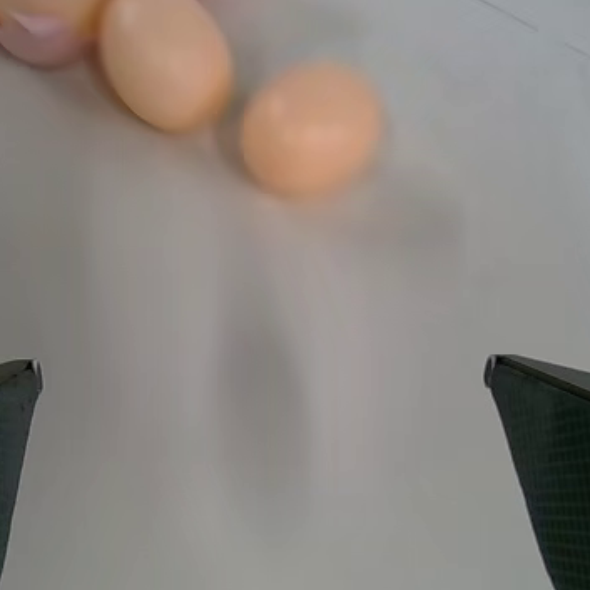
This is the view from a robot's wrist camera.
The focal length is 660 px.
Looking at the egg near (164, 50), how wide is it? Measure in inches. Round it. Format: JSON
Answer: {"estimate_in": 2}
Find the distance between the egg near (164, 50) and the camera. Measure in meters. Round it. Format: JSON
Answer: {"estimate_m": 0.21}
